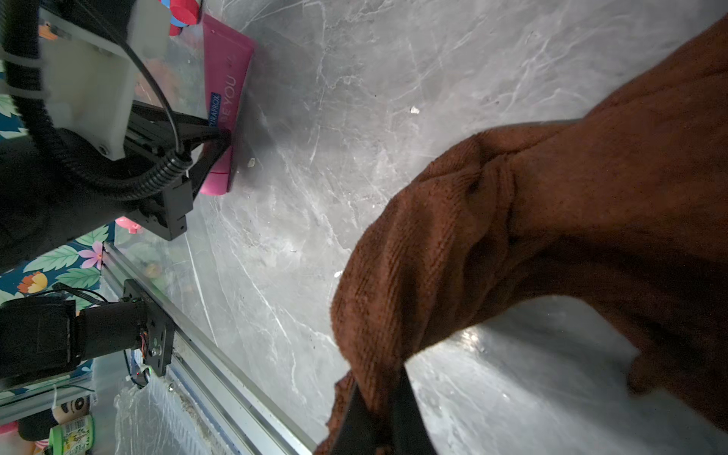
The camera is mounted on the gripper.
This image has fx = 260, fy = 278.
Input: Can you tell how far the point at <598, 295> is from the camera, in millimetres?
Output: About 98 mm.
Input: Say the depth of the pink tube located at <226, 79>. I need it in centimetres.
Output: About 24.3 cm.
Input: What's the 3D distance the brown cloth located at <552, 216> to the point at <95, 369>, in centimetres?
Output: About 91.2 cm.
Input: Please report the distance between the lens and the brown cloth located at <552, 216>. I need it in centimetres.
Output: About 10.0 cm.
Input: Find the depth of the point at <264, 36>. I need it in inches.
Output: About 9.7 in.
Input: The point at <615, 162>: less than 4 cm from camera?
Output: No.
